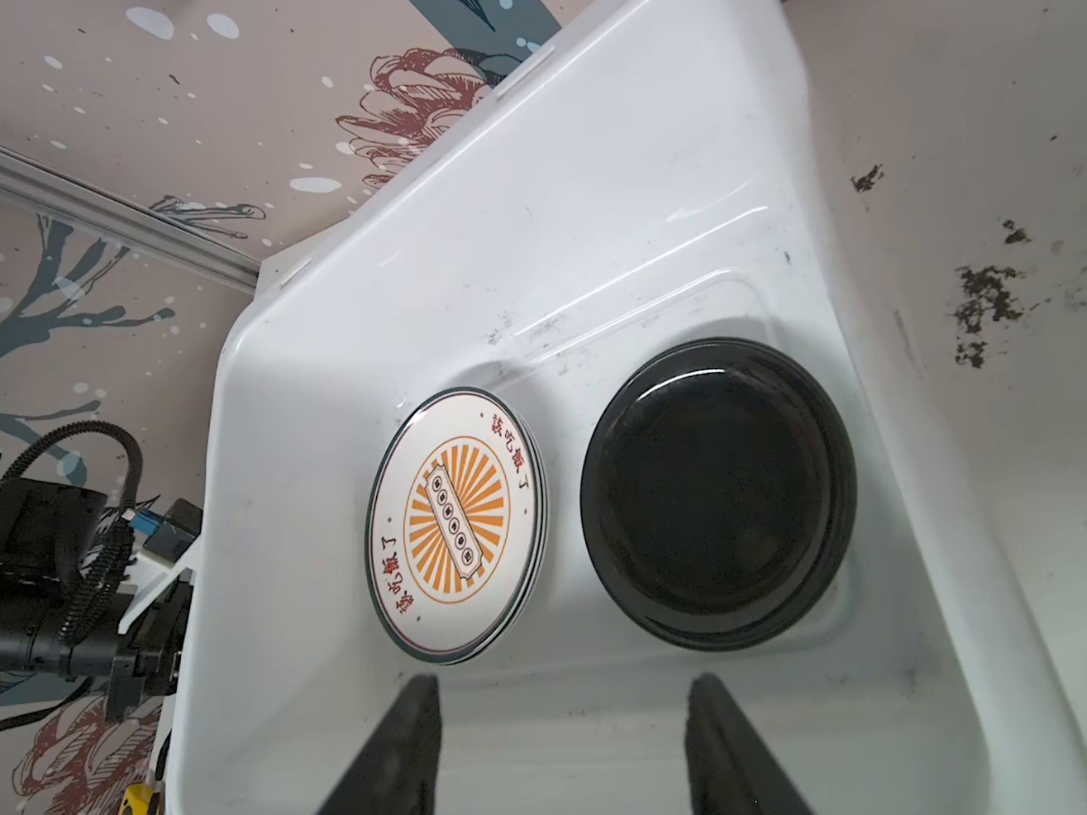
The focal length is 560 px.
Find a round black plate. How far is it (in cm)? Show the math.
Location: (722, 472)
Edge pixels: (581, 494), (855, 494)
Size in pixels = 855 - 581 = 274 px
True size ≈ 14.7 cm
Distance from the camera = focal length · true size / size in pixels = 560 · 14.7 / 274 = 30.0 cm
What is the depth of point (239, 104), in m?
0.54
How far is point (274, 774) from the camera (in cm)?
33.7
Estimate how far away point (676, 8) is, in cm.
23.5
